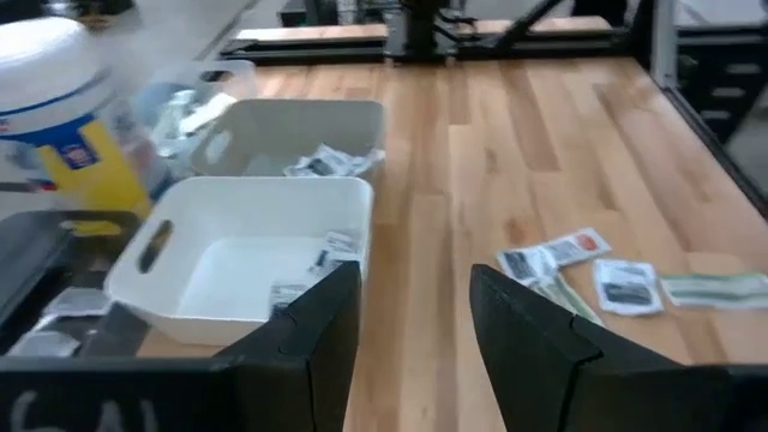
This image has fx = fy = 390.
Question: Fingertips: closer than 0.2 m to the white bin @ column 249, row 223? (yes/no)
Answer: no

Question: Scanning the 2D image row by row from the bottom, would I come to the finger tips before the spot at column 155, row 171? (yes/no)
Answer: yes

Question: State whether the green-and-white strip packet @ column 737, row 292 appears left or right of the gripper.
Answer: right

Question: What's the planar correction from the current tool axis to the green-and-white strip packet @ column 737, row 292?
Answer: right by 296 mm, down by 119 mm

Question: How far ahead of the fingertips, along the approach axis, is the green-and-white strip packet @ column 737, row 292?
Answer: 199 mm

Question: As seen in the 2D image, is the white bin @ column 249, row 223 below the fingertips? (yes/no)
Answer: no

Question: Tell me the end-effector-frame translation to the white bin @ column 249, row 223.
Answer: left by 153 mm, down by 86 mm, forward by 278 mm

